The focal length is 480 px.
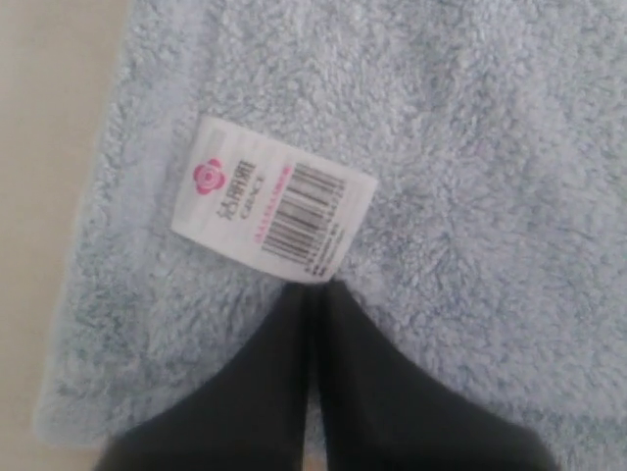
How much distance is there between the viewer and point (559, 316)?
12.7 cm

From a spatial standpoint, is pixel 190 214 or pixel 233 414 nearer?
pixel 233 414

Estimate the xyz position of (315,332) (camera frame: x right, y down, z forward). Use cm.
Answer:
(0.1, 2.8, 11.3)

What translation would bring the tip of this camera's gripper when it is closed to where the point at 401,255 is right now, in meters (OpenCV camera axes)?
(0.022, -0.021, 0.005)

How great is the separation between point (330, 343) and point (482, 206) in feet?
0.198

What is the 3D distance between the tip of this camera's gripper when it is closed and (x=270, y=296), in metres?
0.016

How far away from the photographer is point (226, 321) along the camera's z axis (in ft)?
0.396

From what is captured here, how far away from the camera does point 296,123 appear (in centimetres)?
12.4

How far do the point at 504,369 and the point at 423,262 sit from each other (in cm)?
3.4

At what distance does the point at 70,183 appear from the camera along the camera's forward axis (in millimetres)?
123

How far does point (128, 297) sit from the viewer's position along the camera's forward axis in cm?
12.0

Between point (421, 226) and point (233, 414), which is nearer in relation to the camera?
point (233, 414)

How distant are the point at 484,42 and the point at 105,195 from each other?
10.5 centimetres

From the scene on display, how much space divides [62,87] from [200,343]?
2.90 inches

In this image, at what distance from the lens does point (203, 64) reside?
0.402 feet

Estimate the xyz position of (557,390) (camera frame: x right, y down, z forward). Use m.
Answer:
(0.064, 0.046, 0.126)

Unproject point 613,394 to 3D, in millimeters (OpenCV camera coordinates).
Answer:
(79, 47, 127)

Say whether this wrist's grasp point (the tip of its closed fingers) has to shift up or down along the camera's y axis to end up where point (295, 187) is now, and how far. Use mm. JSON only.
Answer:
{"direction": "up", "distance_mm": 38}

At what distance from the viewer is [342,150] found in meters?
0.125

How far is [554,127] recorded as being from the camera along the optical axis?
12.9 cm

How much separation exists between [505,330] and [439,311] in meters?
0.018

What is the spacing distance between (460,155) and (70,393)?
0.379 feet

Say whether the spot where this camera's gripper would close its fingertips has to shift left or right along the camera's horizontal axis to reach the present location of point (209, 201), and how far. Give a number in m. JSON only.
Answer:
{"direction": "left", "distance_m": 0.027}

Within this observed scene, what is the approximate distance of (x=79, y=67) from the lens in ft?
0.409
